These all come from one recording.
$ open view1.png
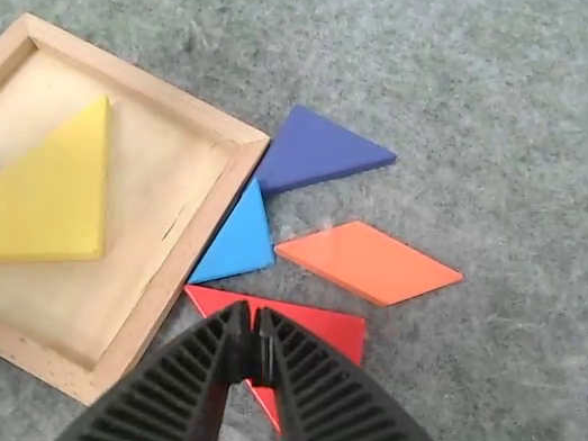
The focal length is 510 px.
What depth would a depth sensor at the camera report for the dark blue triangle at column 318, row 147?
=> approx. 0.212 m
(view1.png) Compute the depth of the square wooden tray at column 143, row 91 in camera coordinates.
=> approx. 0.217 m
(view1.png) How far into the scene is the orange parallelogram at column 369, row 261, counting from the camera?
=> approx. 0.195 m
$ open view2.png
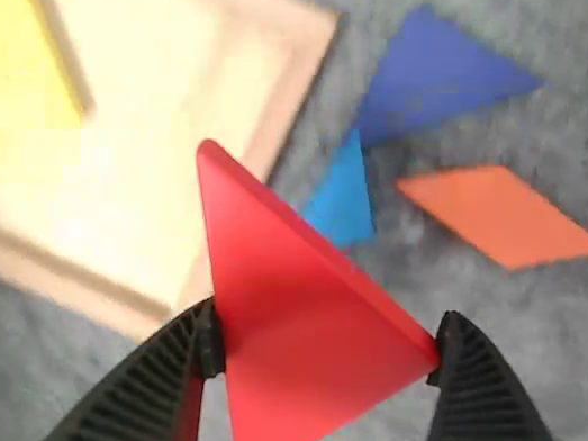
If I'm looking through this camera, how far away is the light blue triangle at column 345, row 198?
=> approx. 0.165 m
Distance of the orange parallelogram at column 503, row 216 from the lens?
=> approx. 0.167 m
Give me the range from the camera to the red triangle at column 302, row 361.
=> approx. 0.115 m
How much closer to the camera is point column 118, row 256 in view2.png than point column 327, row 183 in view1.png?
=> 0.036 m
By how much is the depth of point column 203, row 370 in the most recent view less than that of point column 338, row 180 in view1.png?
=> 0.106 m
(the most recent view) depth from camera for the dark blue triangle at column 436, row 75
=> approx. 0.161 m
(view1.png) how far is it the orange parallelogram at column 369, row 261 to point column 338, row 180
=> approx. 0.040 m
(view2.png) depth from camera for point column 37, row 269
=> approx. 0.176 m
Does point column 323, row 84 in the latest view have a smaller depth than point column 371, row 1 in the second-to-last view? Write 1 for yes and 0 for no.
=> 1
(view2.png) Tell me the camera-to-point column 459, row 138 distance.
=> approx. 0.172 m
